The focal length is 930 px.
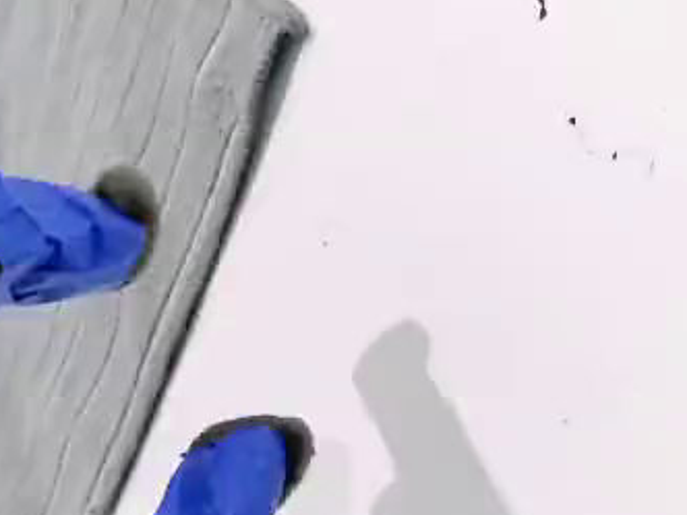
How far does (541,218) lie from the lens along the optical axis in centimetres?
13.3

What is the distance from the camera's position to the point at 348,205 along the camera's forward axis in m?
0.169

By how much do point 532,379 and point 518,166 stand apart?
0.032m

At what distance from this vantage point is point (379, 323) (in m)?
0.158

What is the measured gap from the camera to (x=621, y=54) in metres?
0.127

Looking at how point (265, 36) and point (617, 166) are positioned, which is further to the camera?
point (265, 36)

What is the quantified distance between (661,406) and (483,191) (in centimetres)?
4.5

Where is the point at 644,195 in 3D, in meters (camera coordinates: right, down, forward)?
(0.038, -0.008, 0.120)

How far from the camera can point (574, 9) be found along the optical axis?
0.136m

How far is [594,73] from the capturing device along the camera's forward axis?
0.130 meters

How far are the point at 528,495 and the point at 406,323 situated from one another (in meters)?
0.037

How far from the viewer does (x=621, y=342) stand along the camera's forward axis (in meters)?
0.119

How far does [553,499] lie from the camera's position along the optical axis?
0.403 ft

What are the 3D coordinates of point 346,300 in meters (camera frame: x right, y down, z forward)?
(0.001, 0.008, 0.166)

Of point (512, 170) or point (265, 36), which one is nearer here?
point (512, 170)

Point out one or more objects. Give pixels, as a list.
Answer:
- towel (27,458)

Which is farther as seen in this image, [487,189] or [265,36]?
[265,36]

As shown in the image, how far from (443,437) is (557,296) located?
0.095ft
